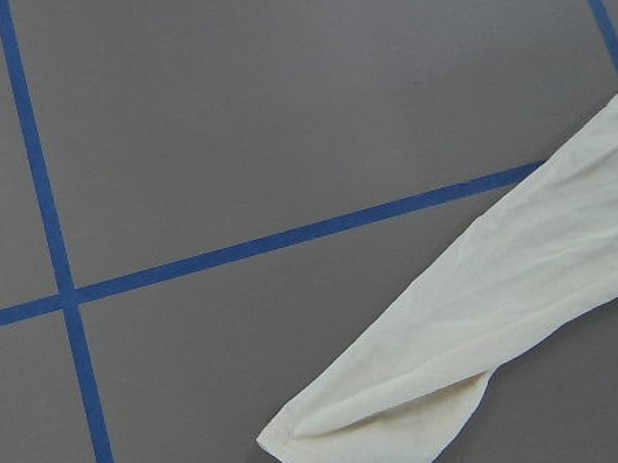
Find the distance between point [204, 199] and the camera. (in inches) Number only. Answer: 16.0
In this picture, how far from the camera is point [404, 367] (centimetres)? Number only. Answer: 39.2
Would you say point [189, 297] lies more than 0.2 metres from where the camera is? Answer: Yes
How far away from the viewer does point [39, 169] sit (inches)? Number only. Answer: 15.7
